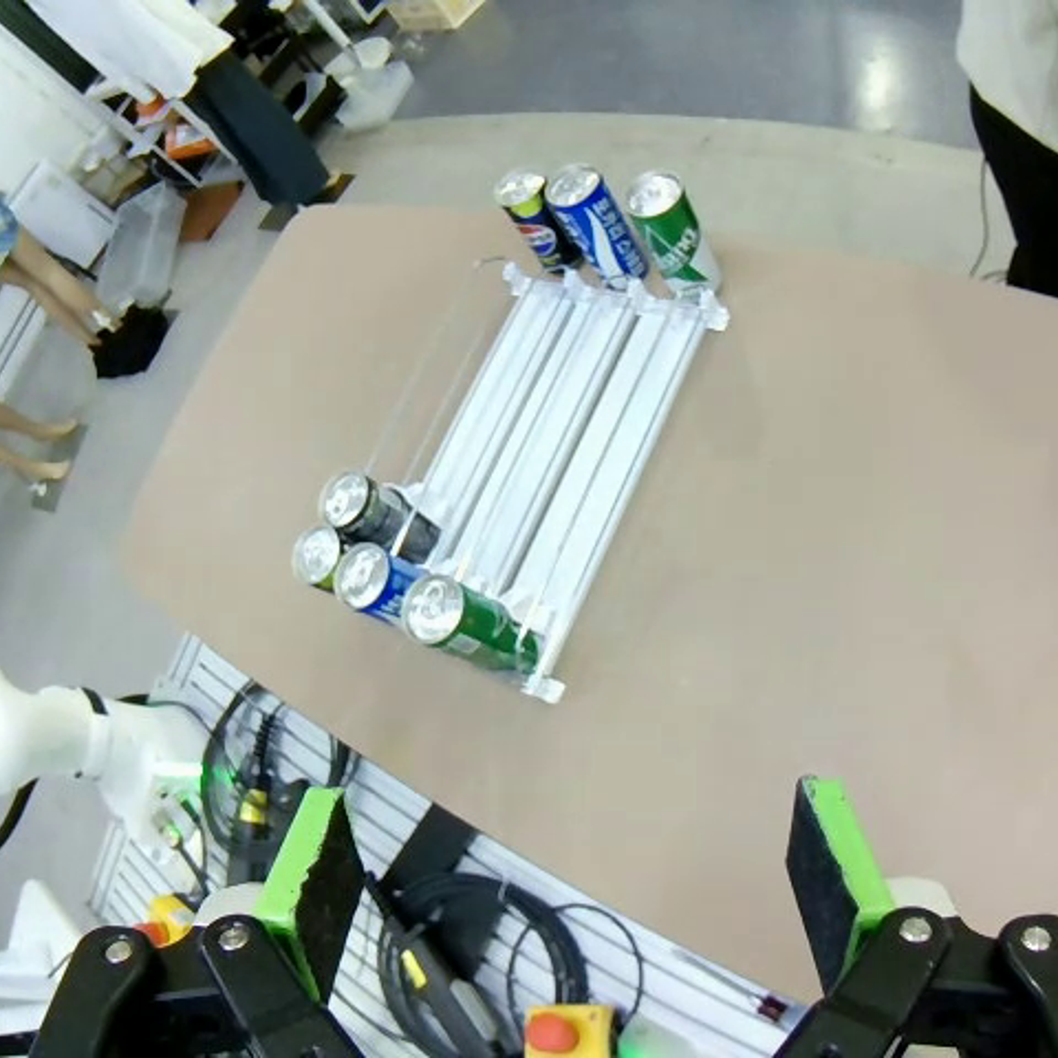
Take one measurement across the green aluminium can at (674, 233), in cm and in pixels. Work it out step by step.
Physical size: about 5.0 cm
Edges: (646, 246), (699, 222)
Size in the image = sqrt((699 - 646)^2 + (246 - 222)^2) = 58 px
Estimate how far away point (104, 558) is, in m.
2.454
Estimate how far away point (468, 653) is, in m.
0.592
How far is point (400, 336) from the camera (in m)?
0.870
